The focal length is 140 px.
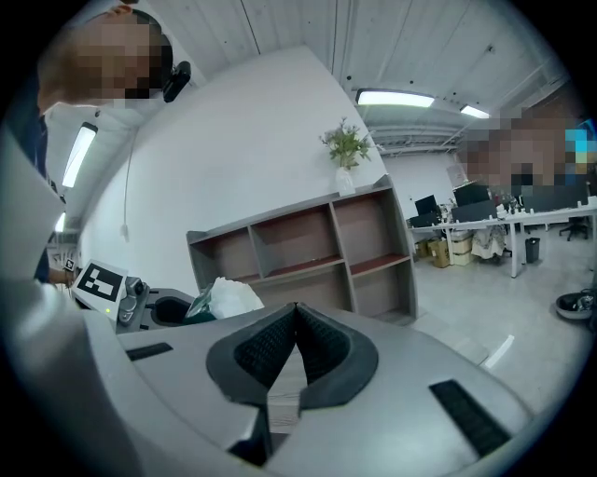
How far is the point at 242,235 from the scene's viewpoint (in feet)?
2.12

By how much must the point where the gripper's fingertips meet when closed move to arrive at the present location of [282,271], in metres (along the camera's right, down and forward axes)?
(-0.057, 0.090, 0.435)

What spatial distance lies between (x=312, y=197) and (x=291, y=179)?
5.35 inches

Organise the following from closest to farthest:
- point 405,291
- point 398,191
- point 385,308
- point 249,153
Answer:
1. point 405,291
2. point 385,308
3. point 249,153
4. point 398,191

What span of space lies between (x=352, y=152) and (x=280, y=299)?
0.72m

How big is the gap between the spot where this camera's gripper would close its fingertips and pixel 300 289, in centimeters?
53.3

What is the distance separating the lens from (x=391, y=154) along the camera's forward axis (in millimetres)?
3064

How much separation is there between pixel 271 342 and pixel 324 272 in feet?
1.81

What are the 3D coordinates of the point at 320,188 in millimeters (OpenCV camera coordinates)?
(100, -213, 623)

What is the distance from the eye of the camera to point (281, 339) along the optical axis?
0.254ft

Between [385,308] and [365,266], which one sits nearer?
[365,266]

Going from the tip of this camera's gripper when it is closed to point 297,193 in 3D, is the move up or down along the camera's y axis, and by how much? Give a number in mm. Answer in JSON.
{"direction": "up", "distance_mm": 245}

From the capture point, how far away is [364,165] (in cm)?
60.7

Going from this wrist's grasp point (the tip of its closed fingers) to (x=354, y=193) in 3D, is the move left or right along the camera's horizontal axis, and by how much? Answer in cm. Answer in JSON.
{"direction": "right", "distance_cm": 22.3}

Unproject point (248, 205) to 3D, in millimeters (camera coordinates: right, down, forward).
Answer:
(-238, -143, 647)

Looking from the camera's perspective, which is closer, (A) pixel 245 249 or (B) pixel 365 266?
(B) pixel 365 266

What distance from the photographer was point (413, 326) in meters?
0.41

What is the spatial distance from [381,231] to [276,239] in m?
0.48

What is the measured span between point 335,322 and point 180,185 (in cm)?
103.4

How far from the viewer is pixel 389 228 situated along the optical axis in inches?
22.05

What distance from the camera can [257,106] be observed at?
0.67 meters

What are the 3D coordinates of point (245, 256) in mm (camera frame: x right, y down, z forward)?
(-250, 102, 644)

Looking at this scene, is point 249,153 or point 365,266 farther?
point 249,153

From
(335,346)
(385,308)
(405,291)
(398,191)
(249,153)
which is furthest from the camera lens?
(398,191)

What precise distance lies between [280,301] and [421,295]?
2.04 meters

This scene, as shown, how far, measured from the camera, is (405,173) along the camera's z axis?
10.084 feet

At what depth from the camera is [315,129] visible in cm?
63.3
